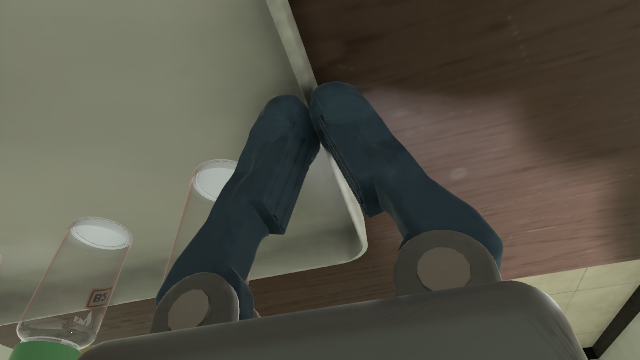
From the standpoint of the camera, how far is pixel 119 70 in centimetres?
12.7

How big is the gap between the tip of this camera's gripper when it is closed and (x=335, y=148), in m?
0.028

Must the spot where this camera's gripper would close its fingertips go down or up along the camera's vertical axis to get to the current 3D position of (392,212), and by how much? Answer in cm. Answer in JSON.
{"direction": "down", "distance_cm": 2.9}

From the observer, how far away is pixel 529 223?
8.19 inches

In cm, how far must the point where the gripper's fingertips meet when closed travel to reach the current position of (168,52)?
5.3

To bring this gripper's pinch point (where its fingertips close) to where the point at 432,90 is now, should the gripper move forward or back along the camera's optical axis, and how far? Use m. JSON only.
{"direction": "forward", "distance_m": 0.019}

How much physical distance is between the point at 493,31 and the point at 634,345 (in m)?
3.087

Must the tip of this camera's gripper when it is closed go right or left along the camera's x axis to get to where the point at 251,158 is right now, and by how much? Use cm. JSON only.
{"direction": "left", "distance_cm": 1.8}

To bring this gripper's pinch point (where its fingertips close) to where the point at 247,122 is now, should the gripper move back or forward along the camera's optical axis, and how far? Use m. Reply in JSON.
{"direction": "forward", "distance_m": 0.024}

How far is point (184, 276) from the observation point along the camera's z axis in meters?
0.082

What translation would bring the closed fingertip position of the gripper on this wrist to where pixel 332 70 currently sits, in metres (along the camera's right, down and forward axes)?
(0.006, -0.018, 0.012)

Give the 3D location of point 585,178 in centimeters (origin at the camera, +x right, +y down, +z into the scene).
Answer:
(13.2, -0.1, 18.1)

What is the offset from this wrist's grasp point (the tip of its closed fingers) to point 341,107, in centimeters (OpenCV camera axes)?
(0.8, 0.1, -1.9)

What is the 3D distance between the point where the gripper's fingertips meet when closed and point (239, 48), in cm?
3.4

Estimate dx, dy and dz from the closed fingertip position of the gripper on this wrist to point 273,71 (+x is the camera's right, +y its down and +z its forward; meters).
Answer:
(-0.015, -0.017, 0.008)

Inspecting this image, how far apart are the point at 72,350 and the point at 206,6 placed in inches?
5.72

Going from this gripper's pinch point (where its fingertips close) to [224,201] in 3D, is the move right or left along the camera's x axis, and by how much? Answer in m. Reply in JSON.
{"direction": "left", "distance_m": 0.023}

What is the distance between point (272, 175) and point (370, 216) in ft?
0.091

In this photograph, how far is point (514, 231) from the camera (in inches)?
8.40

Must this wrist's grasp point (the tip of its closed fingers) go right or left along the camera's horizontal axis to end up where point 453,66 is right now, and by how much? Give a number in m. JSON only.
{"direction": "right", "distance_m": 0.050}
